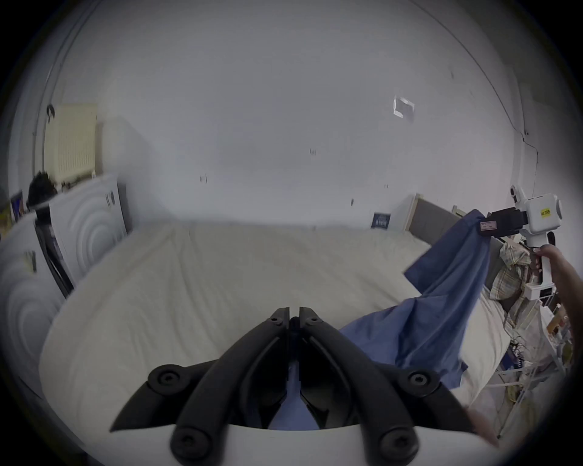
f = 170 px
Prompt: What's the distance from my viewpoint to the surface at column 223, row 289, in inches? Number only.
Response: 20.3

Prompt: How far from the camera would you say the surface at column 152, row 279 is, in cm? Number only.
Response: 47.5

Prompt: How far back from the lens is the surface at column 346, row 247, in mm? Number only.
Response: 889

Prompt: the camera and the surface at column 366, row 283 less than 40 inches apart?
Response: Yes.

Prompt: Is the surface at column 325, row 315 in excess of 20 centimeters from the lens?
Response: Yes.

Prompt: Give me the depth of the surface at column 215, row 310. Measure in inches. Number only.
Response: 17.2

